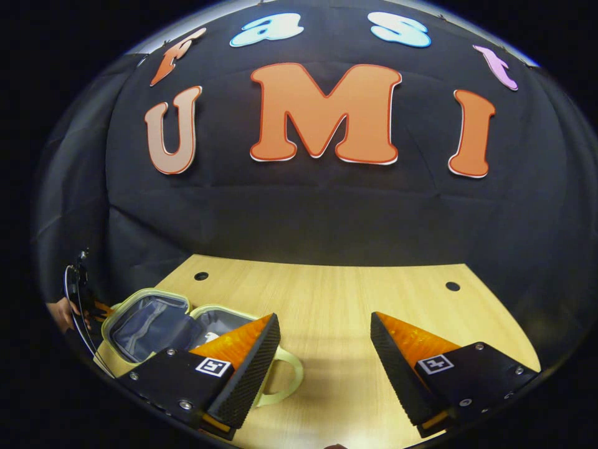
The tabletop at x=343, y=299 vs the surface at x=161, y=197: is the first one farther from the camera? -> No
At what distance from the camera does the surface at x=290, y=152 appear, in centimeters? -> 44.5 centimeters
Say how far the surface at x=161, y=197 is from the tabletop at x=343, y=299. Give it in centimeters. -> 70.0 centimeters
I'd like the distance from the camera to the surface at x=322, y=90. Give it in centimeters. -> 35.0 centimeters
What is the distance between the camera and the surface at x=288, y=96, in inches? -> 14.6 inches
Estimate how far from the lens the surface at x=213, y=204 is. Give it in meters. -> 0.560 meters
